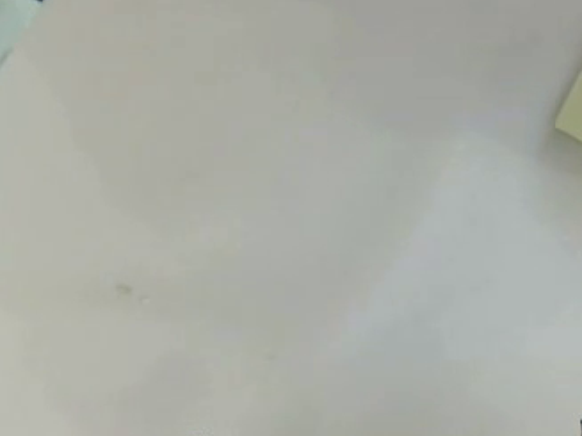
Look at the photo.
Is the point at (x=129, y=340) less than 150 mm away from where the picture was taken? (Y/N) N
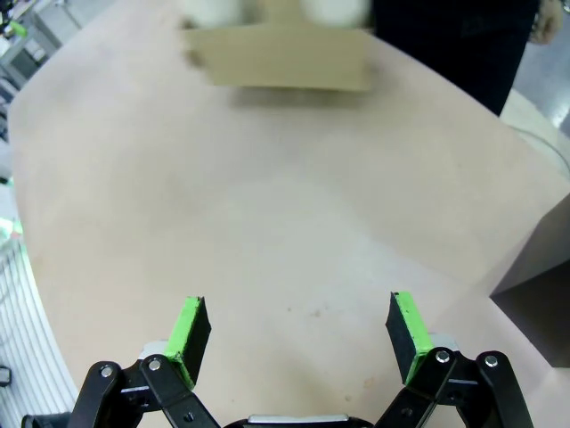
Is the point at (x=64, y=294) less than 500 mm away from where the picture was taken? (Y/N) Y
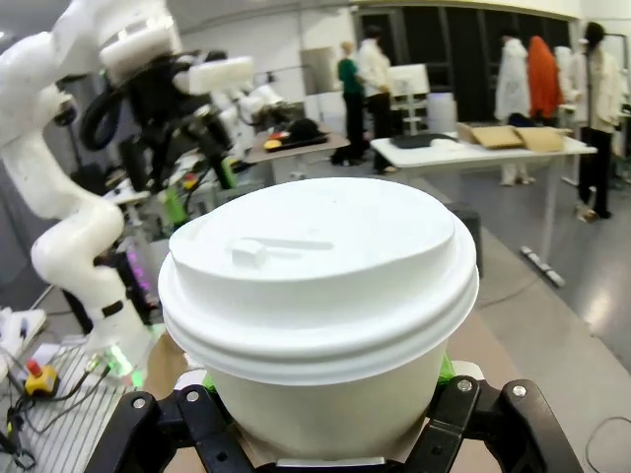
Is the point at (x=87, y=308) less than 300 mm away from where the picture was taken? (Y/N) N
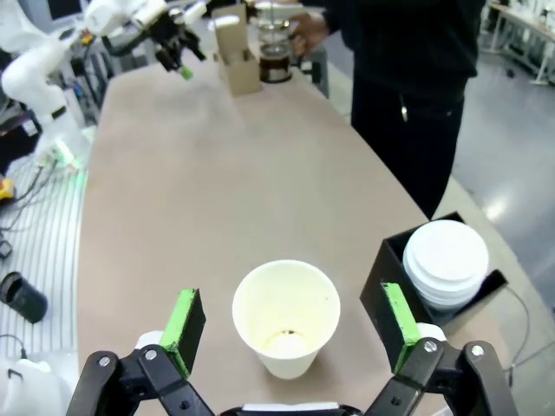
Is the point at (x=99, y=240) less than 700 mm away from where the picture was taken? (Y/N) Y
